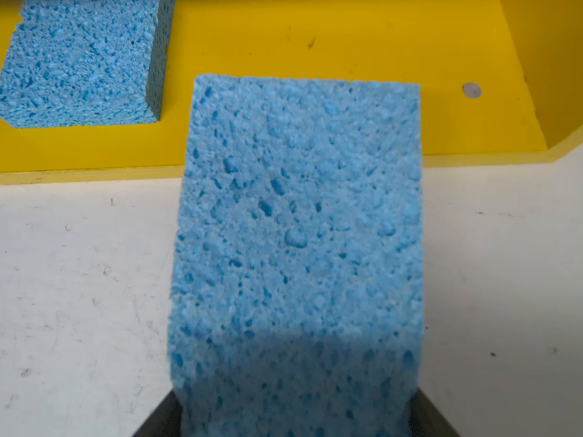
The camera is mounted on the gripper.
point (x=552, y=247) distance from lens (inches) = 6.1
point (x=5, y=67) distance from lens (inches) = 6.4
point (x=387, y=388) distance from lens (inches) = 3.3
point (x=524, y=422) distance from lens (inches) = 5.2
